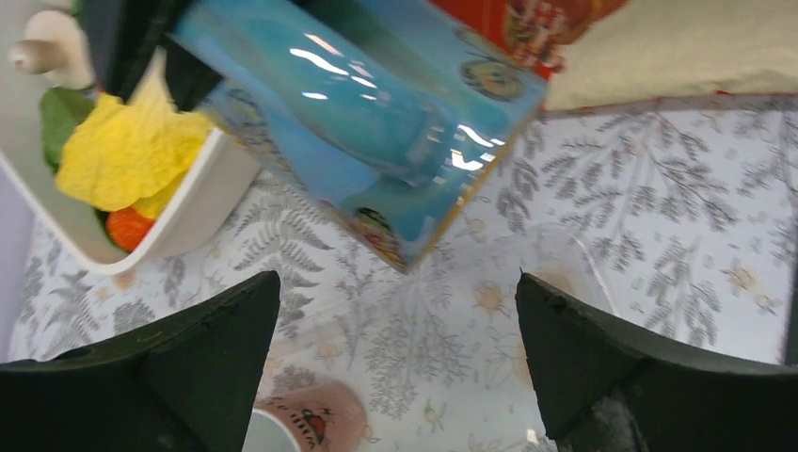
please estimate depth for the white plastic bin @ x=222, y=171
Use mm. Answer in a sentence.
The white plastic bin @ x=222, y=171 has a depth from the camera of 297mm.
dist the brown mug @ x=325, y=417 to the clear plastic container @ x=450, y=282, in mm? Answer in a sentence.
The segment joining the brown mug @ x=325, y=417 and the clear plastic container @ x=450, y=282 has a length of 116mm.
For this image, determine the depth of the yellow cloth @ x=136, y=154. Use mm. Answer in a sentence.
The camera's distance to the yellow cloth @ x=136, y=154 comes out to 281mm.
